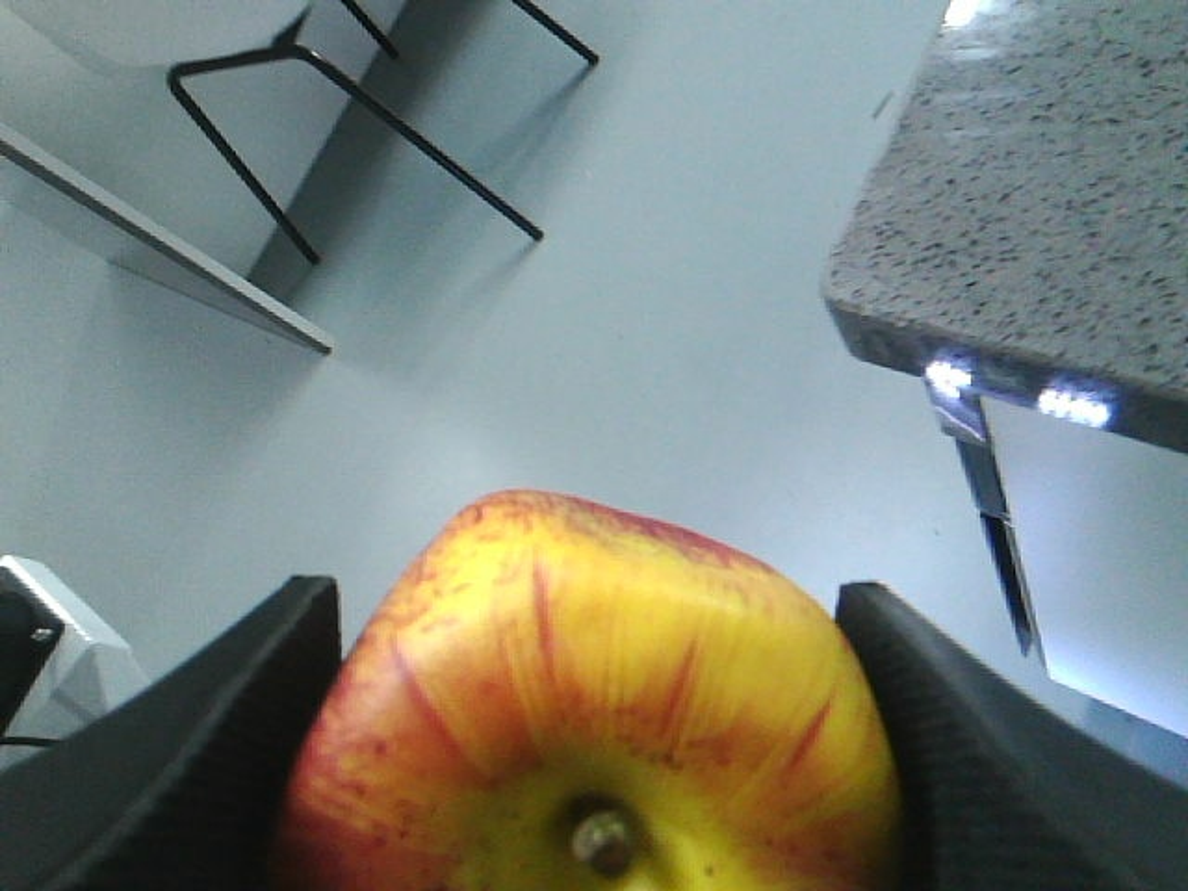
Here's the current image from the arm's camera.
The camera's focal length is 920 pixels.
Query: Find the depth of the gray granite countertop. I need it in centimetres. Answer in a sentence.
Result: Judging by eye, the gray granite countertop is 25.2 centimetres from the camera.
